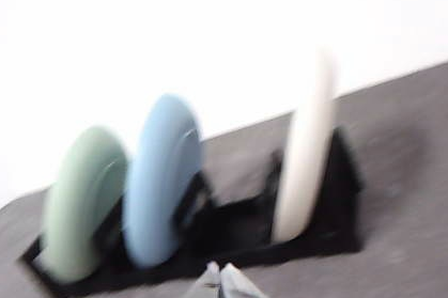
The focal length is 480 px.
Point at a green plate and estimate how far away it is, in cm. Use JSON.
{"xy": [82, 201], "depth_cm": 52.1}
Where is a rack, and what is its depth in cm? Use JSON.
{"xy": [224, 237], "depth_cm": 56.6}
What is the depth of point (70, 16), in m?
0.809
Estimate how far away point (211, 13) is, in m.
0.750
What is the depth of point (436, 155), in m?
0.527
